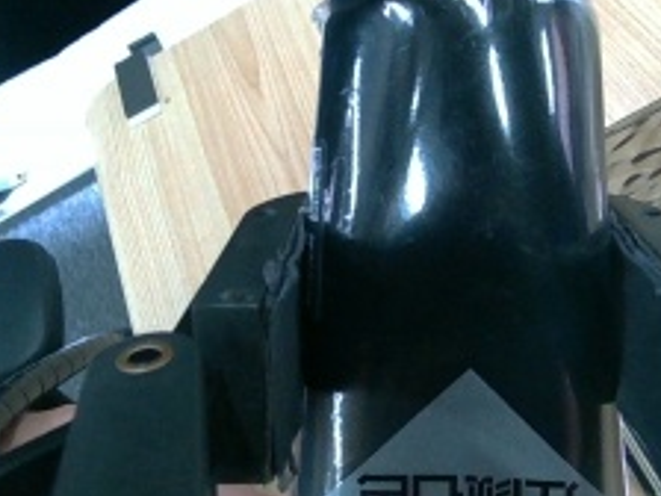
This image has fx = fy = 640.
Can the camera see the glossy black bottle right now? -> Yep.
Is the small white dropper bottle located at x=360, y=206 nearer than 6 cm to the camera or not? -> Not found.
